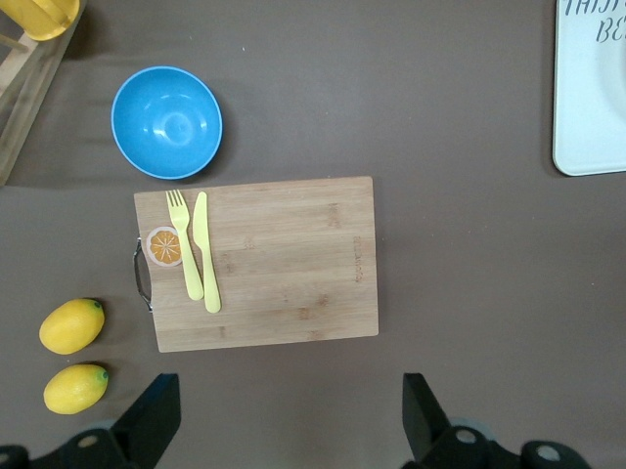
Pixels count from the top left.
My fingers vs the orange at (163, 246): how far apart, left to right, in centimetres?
20.3cm to the left
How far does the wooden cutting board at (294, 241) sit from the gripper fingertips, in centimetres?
37.5cm
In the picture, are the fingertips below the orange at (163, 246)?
yes
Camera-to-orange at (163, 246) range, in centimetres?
52.7cm
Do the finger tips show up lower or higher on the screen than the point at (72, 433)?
higher
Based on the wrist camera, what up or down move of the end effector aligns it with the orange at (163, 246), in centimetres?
1.9cm up
